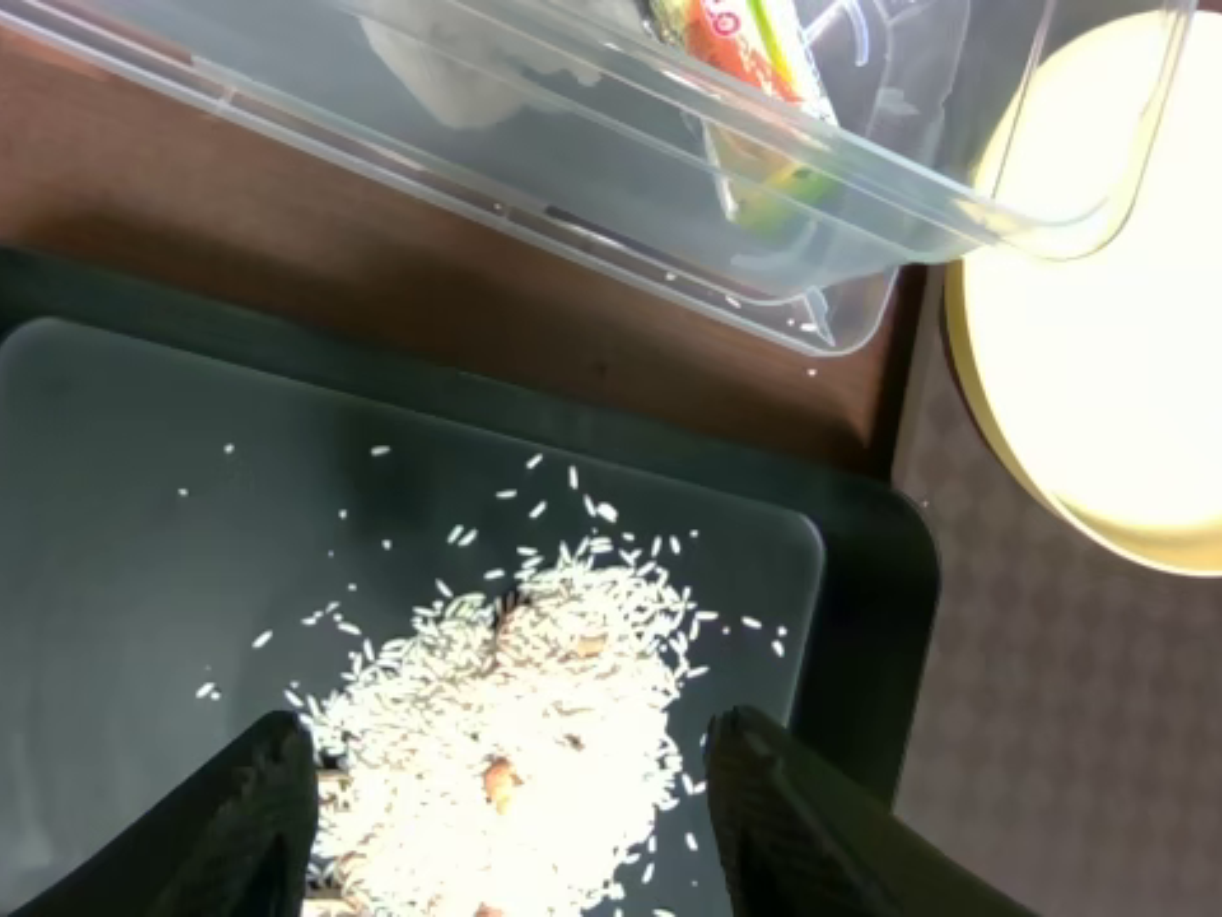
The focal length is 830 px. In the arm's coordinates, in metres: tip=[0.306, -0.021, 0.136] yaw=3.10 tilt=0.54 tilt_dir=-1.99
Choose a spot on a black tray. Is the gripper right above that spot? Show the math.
Black tray: pixel (29, 589)
Going straight down, the gripper lands at: (389, 598)
Offset right in the image ≈ -0.094 m
Offset up in the image ≈ 0.003 m
Image right, in the arm's axes = (cos(yaw), sin(yaw)) = (cos(3.10), sin(3.10)) = (-0.999, 0.042)
Image up, in the arm's axes = (-sin(yaw), cos(yaw)) = (-0.042, -0.999)
Move = offset right × image right + offset up × image up = -0.094 × (-0.999, 0.042) + 0.003 × (-0.042, -0.999) = (0.094, -0.007) m
New position = tip + move = (0.306, -0.021) + (0.094, -0.007) = (0.400, -0.028) m
Length of the move = √(0.094² + (-0.007)²) = 0.094 m
Lined up (within 0.02 m)? 0.094 ≥ 0.02, so no
